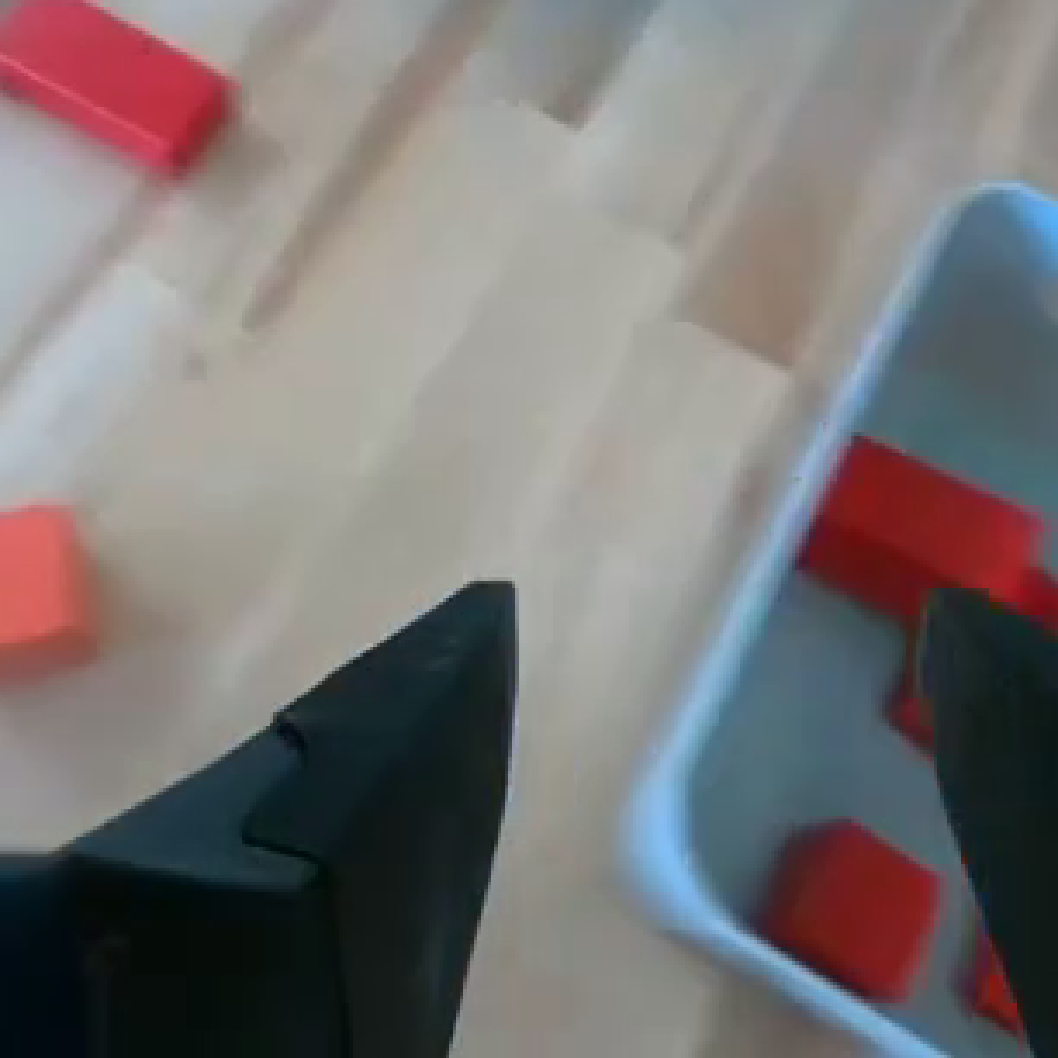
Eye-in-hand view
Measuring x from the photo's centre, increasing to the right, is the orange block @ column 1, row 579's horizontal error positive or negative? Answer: Negative
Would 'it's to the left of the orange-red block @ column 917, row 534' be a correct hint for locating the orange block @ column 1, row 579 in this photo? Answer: Yes
